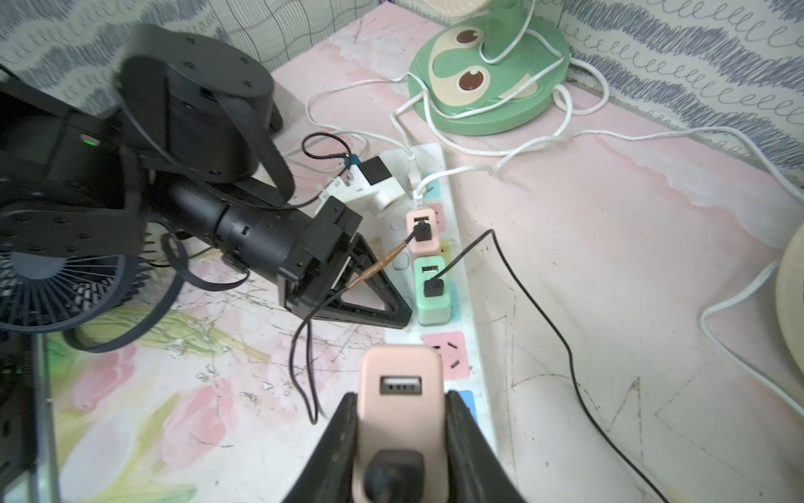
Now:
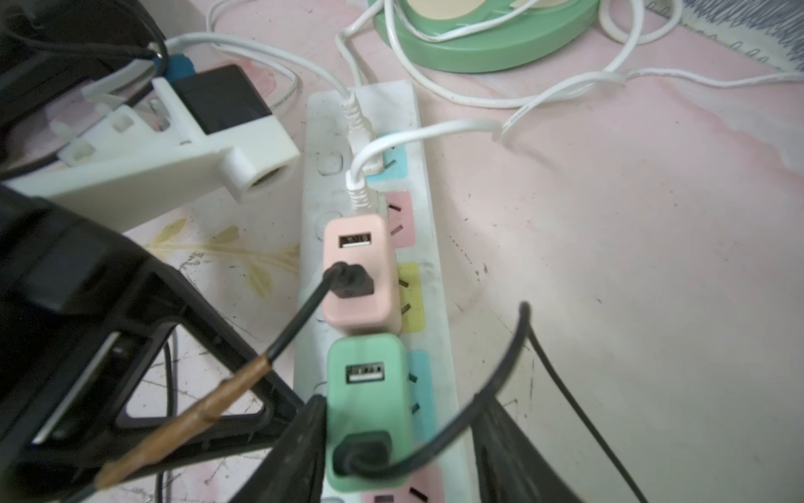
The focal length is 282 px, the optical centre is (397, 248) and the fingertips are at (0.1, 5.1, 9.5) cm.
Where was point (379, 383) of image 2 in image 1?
[436, 272]
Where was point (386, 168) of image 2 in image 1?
[428, 191]
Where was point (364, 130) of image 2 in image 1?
[418, 171]
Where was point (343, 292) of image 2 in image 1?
[418, 238]
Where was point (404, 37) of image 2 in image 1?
[434, 116]
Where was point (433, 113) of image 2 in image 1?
[453, 160]
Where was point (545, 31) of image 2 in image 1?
[521, 111]
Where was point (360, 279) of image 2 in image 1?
[427, 229]
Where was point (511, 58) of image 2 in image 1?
[500, 126]
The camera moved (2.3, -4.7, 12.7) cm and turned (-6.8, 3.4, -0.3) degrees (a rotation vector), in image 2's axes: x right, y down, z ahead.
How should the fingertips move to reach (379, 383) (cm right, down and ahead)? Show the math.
Match in image 1: (436, 272)
Lens distortion: small
With the camera's turn undone = (436, 272) rotated by (6.8, -3.4, 0.3) degrees = (419, 239)
Disparity in y = 239 - 383 = -144 px
Pixels from centre = 239 - 248 = -9 px
Depth = (focal length * move down - pixels from centre * move ahead) / disparity = (282 * (-4.7) - (-9) * 12.7) / (-144) = (-1325.4 - (-114.3)) / (-144) = -1211.1 / (-144) = 8.4 cm
Right of the camera: about -0.5 cm
Down from the camera: about 3.8 cm
Offset = (right, down, depth) - fingertips = (-0.5, 3.8, 8.4) - (0.1, 5.1, 9.5) = (-0.6, -1.3, -1.1) cm
Would the fingertips close on that exact spot? maybe
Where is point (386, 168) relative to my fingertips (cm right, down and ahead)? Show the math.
Match in image 1: (428, 191)
Lens distortion: small
With the camera's turn undone = (428, 191) rotated by (6.8, -3.4, 0.3) degrees = (412, 156)
Disparity in x = 412 - 386 = 26 px
Pixels from centre = 412 - 397 = 15 px
Depth = (focal length * move right - pixels from centre * move ahead) / disparity = (282 * 2.3 - 15 * 12.7) / 26 = (648.6 - 190.5) / 26 = 458.1 / 26 = 17.6 cm
Right of the camera: about -0.7 cm
Down from the camera: about -4.7 cm
Offset = (right, down, depth) - fingertips = (-0.7, -4.7, 17.6) - (0.1, 5.1, 9.5) = (-0.8, -9.8, 8.1) cm
Would the fingertips close on that exact spot? no
